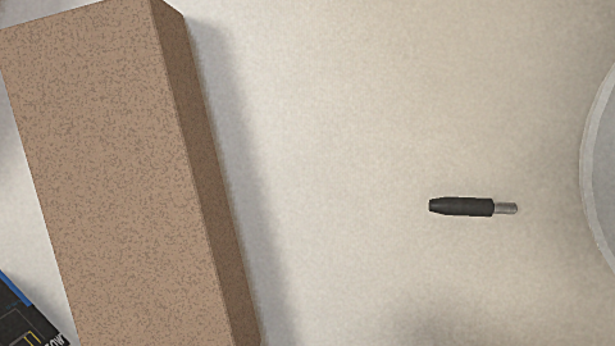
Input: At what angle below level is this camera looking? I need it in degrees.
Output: 84 deg
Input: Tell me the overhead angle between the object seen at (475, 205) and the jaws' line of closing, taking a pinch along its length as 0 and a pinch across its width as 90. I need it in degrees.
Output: 1 deg
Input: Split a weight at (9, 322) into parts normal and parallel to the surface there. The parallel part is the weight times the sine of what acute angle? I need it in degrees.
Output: 90 deg
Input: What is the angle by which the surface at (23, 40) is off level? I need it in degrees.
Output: 0 deg
